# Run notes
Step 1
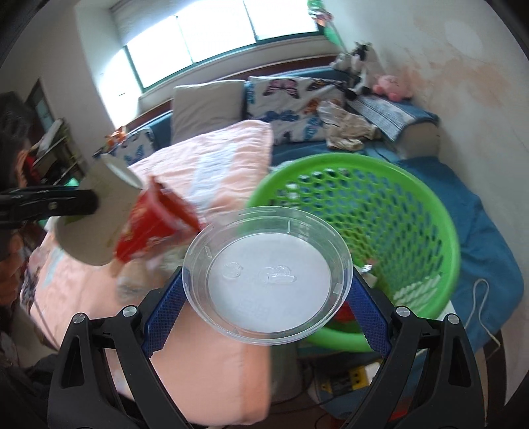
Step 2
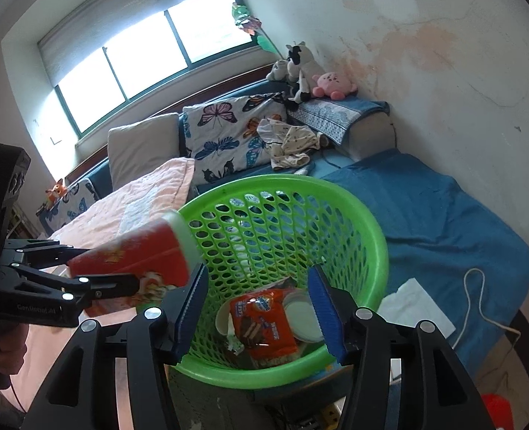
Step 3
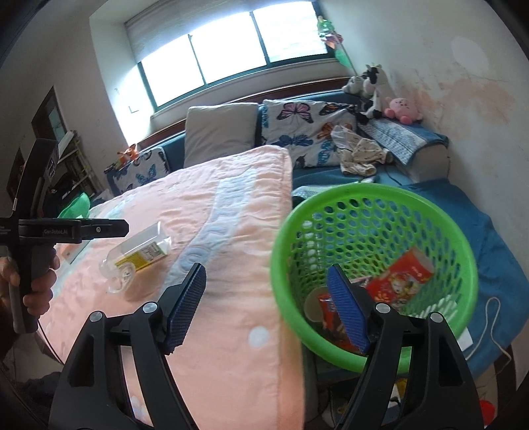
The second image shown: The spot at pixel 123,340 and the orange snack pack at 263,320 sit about 0.251 metres from each other.
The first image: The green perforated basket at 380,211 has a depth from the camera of 0.309 metres.
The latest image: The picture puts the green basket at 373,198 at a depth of 0.295 metres.
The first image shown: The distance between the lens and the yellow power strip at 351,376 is 0.275 metres.
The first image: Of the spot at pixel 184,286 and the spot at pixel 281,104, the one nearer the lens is the spot at pixel 184,286.
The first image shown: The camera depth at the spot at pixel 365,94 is 0.911 metres.
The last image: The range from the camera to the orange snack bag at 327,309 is 0.287 metres.
